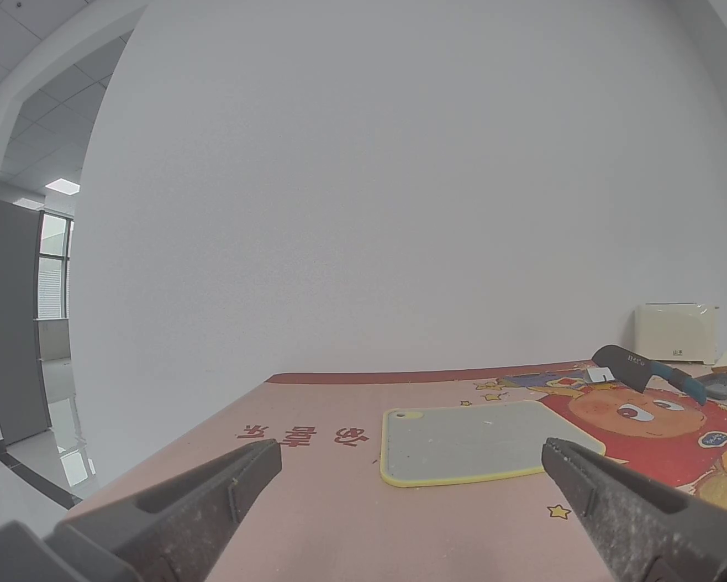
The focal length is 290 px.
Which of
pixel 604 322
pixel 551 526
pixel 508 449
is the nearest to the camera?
pixel 551 526

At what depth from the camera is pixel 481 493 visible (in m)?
0.211

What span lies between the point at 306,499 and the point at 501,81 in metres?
1.037

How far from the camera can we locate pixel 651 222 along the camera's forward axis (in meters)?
0.645

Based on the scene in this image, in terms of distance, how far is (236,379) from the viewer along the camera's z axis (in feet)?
2.367

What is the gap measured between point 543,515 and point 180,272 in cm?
90.9

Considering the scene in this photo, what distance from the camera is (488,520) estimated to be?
0.174 meters

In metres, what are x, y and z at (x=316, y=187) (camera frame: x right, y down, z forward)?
(-0.124, -0.265, 0.726)

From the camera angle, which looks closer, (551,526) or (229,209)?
(551,526)

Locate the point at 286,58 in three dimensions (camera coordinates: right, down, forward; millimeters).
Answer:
(-258, -722, 754)

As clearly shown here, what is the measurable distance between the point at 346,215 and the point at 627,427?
2.321ft

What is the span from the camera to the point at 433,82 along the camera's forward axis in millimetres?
705

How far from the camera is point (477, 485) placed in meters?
0.224

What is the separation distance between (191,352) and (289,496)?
0.653 meters

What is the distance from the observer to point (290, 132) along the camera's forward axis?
73.6 centimetres

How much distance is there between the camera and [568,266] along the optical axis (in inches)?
26.43

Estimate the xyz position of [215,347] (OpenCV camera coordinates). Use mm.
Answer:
(-400, 147, 732)

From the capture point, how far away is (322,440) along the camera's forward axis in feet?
1.135

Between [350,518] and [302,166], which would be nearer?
[350,518]

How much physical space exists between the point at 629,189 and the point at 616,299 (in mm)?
365

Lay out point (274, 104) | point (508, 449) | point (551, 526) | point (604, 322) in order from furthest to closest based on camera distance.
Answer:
point (274, 104), point (604, 322), point (508, 449), point (551, 526)

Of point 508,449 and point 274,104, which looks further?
point 274,104

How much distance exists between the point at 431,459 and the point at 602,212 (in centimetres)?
84.9
